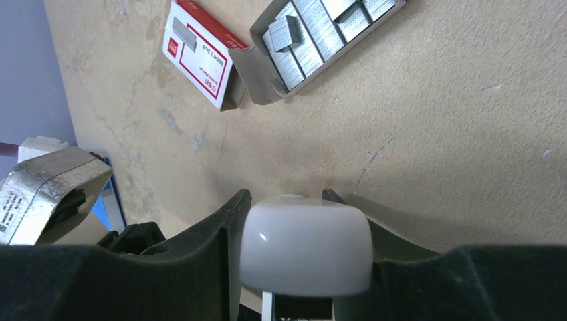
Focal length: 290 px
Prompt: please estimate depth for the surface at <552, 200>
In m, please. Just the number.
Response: 0.100

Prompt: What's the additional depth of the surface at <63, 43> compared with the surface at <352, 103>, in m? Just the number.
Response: 0.230

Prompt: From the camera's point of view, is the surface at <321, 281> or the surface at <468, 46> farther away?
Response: surface at <468, 46>

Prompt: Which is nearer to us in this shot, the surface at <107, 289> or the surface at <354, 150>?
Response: surface at <107, 289>

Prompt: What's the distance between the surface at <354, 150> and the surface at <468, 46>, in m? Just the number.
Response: 0.063

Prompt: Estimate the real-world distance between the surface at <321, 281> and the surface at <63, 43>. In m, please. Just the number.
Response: 0.460

